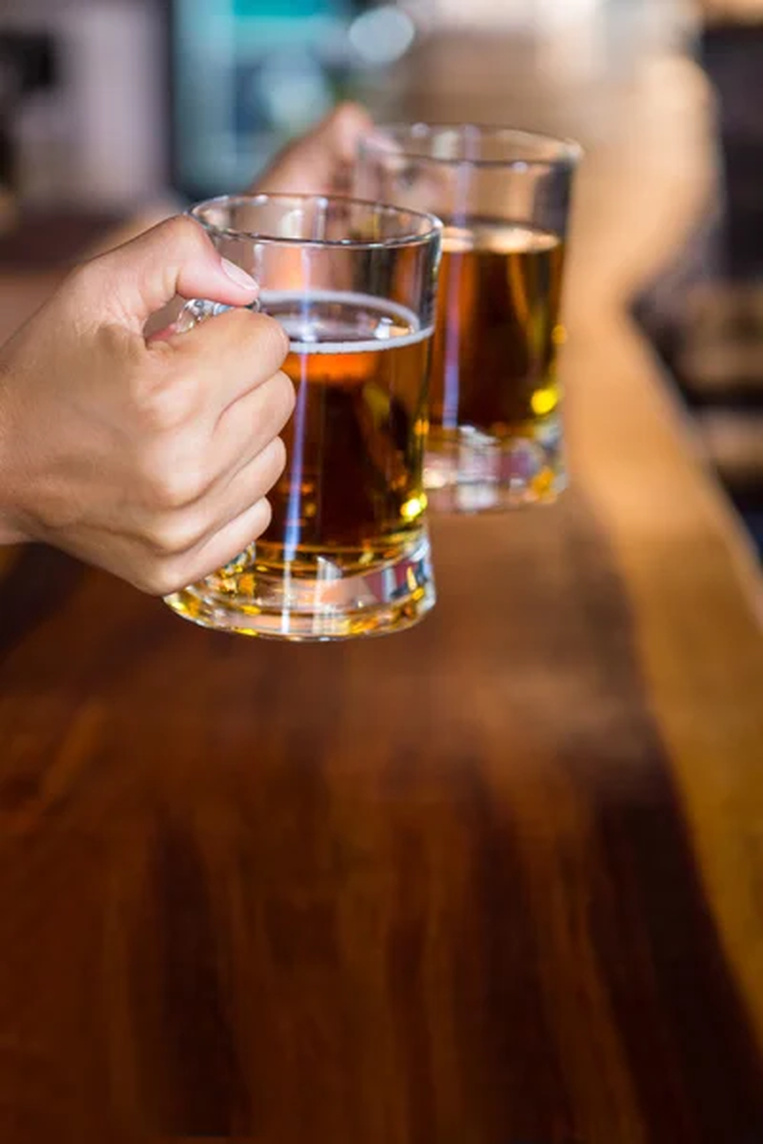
Looking through the camera, the second beer mug at (336, 420) is about 74 centimetres away.
The vector from the beer glass base at (317, 601) to the second beer mug at (336, 420) has a length of 6 centimetres.
The distance from the camera to the beer glass base at (317, 601) comes out to 75 centimetres.
The straight-line distance between the spot at pixel (166, 469) and the glass rim at (315, 243) is 9 centimetres.
From the lens, the glass rim at (315, 243) is about 70 centimetres away.
The range from the camera to the spot at pixel (117, 841) is 71 centimetres.
Comparing the spot at pixel (147, 744) and the spot at pixel (166, 469), the smaller distance from the camera belongs to the spot at pixel (166, 469).
